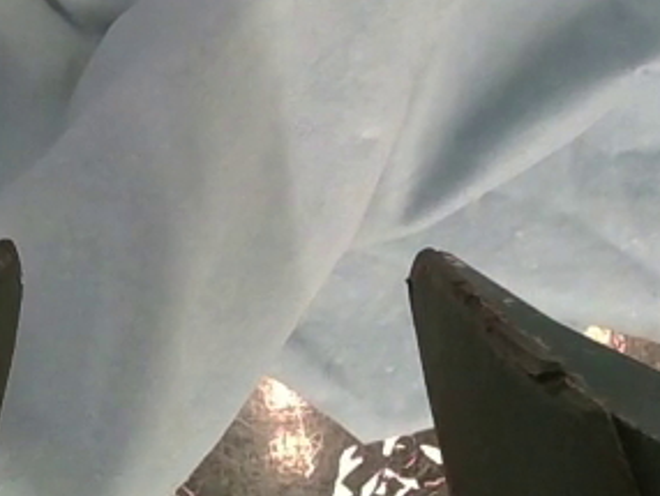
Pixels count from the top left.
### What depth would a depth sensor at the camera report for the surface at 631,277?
approx. 13.0 inches

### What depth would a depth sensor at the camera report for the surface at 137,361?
approx. 7.9 inches

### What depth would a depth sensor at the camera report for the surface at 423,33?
approx. 9.5 inches

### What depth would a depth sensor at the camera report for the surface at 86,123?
approx. 7.9 inches

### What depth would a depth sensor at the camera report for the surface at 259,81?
approx. 8.5 inches

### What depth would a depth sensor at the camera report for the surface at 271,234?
approx. 8.7 inches

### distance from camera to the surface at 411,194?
approx. 12.1 inches

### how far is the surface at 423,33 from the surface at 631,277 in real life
approx. 5.4 inches

